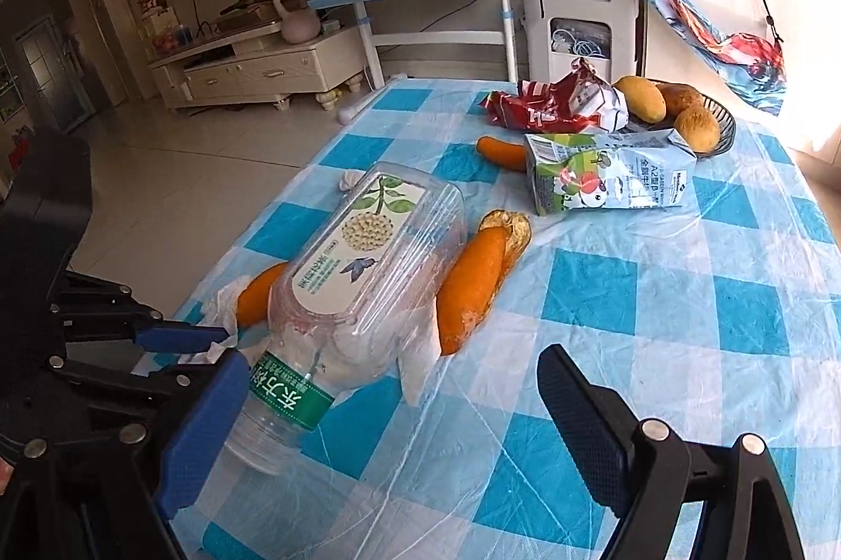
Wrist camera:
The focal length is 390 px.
### I need the red snack wrapper at the bottle. Do I move it left or right in the picture?
left

### Is the measured width of the bottle below 100 millimeters? Return a boolean.
true

### Is the bottle at a larger or smaller distance from the camera than the red snack wrapper? Say farther or closer.
closer

### In screen terms, is the red snack wrapper up or down from the bottle?
up

